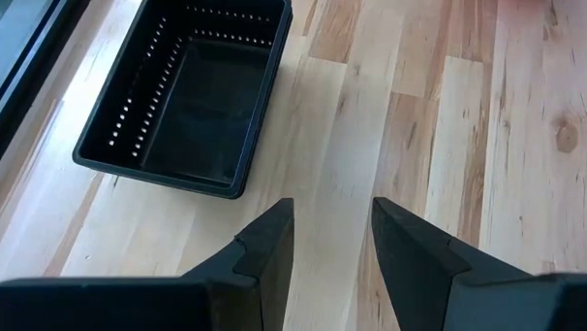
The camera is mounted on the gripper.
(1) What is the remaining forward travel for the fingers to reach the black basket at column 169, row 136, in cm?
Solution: About 16.3 centimeters
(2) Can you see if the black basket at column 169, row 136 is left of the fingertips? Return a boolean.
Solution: True
